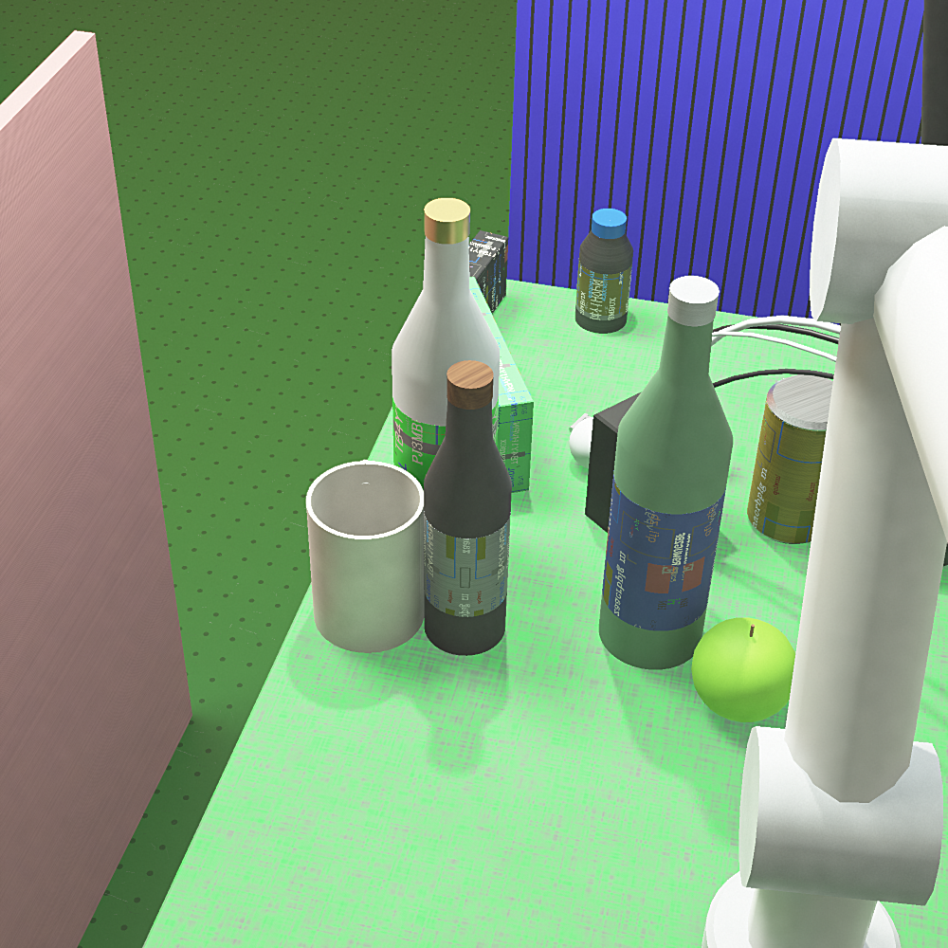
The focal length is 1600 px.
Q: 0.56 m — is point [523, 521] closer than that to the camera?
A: No
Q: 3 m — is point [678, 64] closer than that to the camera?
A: Yes
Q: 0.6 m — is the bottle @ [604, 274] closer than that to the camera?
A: No
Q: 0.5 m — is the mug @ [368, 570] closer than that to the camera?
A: No
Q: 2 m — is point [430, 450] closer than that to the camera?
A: Yes
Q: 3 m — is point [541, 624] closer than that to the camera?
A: Yes
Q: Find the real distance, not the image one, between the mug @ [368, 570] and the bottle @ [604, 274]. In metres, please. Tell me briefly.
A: The distance separating the mug @ [368, 570] and the bottle @ [604, 274] is roughly 0.443 m.
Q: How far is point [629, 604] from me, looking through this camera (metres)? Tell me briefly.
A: The camera is separated from point [629, 604] by 1.117 m.
